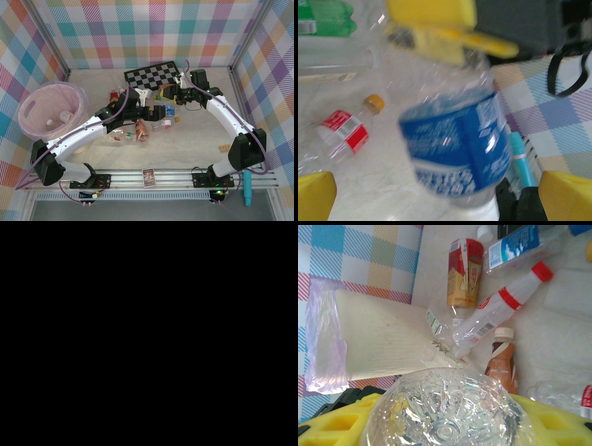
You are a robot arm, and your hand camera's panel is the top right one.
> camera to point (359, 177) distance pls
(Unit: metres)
approx. 0.300 m
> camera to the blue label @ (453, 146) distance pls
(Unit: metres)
approx. 0.100 m
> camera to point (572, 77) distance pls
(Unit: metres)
approx. 0.559 m
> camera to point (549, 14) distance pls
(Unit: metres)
approx. 0.078 m
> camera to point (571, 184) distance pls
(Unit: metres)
approx. 0.078 m
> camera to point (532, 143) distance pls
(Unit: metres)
approx. 0.692 m
